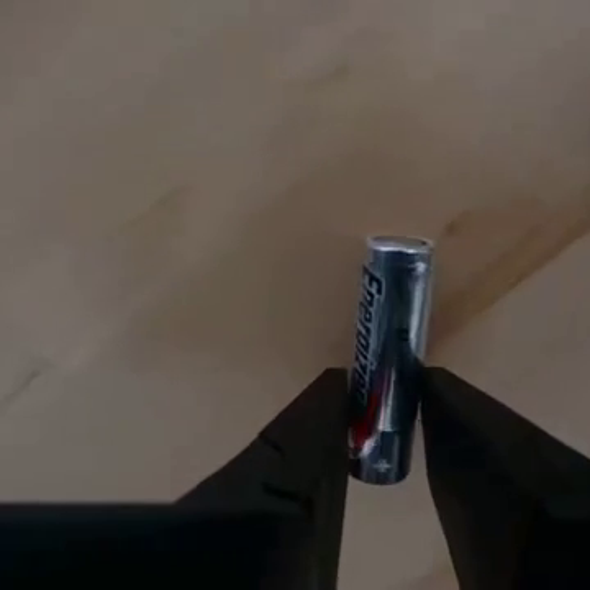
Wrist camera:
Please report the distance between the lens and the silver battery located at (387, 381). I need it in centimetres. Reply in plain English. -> In this image, the depth of the silver battery located at (387, 381) is roughly 9.4 centimetres.
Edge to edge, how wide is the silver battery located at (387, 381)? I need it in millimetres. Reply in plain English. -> From the image, the width of the silver battery located at (387, 381) is estimated at 12 millimetres.
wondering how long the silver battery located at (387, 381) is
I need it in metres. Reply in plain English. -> Measured end to end, the silver battery located at (387, 381) is approximately 0.045 metres.
